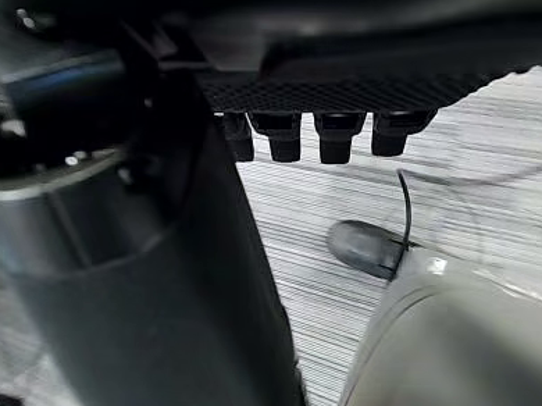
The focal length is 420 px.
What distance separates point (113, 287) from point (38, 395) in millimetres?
991

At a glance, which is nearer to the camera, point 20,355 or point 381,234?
point 381,234

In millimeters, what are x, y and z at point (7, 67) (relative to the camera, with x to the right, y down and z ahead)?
(-29, -15, 51)

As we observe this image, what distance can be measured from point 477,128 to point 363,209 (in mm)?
206

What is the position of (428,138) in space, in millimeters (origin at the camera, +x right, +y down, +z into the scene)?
(243, -99, 635)

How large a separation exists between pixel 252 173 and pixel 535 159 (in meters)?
0.45

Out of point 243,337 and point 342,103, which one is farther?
point 342,103

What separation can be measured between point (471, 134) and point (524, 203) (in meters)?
0.13

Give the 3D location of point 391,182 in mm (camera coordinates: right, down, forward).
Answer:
(188, -31, 643)

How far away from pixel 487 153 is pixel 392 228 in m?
0.17

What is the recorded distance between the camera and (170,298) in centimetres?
5.1

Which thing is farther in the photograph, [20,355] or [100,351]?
[20,355]

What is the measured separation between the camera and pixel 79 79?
4.9 cm

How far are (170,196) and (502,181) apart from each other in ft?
2.07

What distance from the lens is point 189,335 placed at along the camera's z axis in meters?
0.05

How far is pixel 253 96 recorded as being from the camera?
7.3cm

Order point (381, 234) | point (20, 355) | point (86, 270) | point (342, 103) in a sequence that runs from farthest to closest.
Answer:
point (20, 355) > point (381, 234) > point (342, 103) > point (86, 270)

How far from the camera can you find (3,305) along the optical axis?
0.94 m

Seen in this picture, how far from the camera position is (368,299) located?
0.62 m

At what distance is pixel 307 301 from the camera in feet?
2.17

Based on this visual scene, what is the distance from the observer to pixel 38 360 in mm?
865

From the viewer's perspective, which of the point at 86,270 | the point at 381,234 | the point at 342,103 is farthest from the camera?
the point at 381,234

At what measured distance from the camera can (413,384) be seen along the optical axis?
15.0 centimetres
